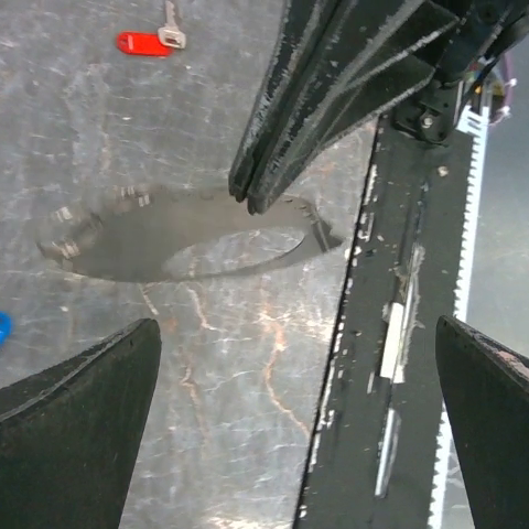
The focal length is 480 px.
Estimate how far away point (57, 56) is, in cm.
39.8
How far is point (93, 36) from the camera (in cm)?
41.3
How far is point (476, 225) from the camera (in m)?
0.501
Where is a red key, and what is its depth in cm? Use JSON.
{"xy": [136, 43], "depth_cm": 42.4}
